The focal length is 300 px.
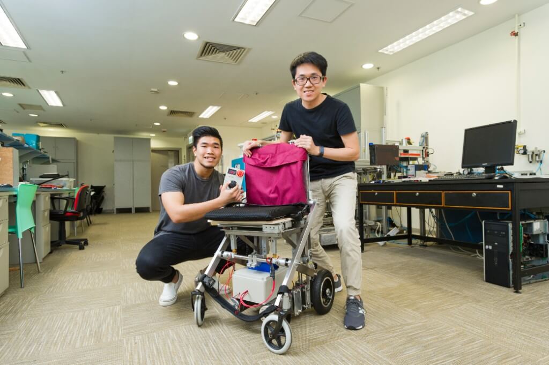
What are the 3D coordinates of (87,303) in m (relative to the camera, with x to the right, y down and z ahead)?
(-1.21, 0.78, 1.93)

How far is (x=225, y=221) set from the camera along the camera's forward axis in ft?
4.55

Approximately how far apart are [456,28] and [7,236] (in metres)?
5.10

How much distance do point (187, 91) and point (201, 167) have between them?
4.80 metres

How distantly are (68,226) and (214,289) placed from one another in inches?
161

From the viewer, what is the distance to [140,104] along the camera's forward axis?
6988mm

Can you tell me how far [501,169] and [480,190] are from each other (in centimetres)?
120

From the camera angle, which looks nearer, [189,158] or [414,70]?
[414,70]

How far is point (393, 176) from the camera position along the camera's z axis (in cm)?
432

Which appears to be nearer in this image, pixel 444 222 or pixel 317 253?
pixel 317 253

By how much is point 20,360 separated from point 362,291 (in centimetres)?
183

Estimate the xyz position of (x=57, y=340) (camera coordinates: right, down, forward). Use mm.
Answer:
(-1046, 759, 1444)

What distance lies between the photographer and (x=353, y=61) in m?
4.80

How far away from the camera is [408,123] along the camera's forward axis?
16.2 feet

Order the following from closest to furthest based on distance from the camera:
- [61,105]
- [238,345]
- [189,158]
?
[238,345] → [61,105] → [189,158]

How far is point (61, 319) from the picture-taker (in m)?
1.69

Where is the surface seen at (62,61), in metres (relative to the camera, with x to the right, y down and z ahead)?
(-3.19, -1.83, 4.53)

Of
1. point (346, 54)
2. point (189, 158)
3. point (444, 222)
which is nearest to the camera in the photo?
point (444, 222)

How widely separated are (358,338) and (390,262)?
160 centimetres

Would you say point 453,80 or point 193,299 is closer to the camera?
point 193,299

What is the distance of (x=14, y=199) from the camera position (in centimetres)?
252

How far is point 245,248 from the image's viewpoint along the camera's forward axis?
6.11 ft

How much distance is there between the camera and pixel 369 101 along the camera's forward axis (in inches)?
200
